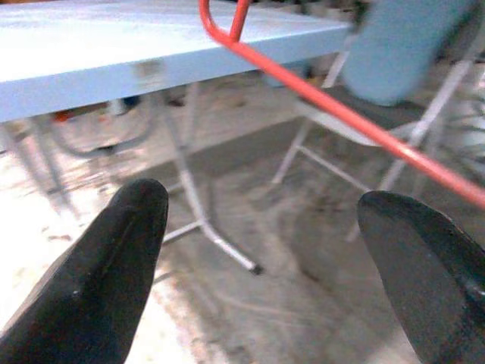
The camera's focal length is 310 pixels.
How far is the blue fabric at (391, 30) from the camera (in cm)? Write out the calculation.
Physical span ≈ 26.5 cm
Edge pixels: (367, 14), (433, 60)
Span in pixels = sqrt((433 - 367)^2 + (60 - 14)^2) = 80 px
Distance = focal length * physical span / span in pixels = 310 * 26.5 / 80 = 102.7 cm
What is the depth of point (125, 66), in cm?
37.0
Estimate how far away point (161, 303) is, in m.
0.89
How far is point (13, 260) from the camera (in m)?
1.01
